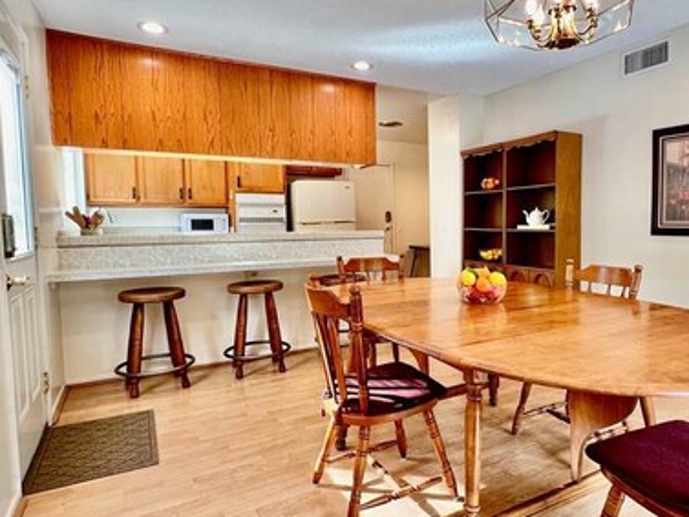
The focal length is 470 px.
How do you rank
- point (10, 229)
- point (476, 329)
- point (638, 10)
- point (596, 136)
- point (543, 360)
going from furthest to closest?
1. point (596, 136)
2. point (638, 10)
3. point (10, 229)
4. point (476, 329)
5. point (543, 360)

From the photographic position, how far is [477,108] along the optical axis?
483 centimetres

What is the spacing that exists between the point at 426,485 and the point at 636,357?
0.99 m

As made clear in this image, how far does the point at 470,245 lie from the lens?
4889mm

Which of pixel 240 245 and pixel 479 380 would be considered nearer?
pixel 479 380

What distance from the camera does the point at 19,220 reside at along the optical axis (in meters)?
2.69

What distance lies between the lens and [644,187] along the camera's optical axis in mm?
3197

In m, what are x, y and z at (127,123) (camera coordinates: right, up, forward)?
(-1.51, 0.98, 3.79)

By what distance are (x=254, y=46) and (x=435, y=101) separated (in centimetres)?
224

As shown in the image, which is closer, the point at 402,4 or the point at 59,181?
the point at 402,4

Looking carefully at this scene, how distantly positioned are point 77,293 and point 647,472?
3.58 metres

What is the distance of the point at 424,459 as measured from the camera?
2218 millimetres

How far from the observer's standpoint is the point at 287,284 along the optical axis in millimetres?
4162

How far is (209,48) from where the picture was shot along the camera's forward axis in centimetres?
375

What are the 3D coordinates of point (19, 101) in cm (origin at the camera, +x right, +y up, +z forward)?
(-162, 81, 280)

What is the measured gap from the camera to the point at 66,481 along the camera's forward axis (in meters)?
2.36

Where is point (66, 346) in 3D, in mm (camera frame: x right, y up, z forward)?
(-1806, -592, 3609)

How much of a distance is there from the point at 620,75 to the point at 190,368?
3.98m

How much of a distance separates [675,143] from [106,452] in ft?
12.7

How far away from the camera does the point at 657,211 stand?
3.07 meters

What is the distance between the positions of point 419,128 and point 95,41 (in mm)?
4267

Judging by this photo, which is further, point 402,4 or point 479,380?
point 402,4

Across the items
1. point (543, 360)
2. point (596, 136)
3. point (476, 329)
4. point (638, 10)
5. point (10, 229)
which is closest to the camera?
point (543, 360)
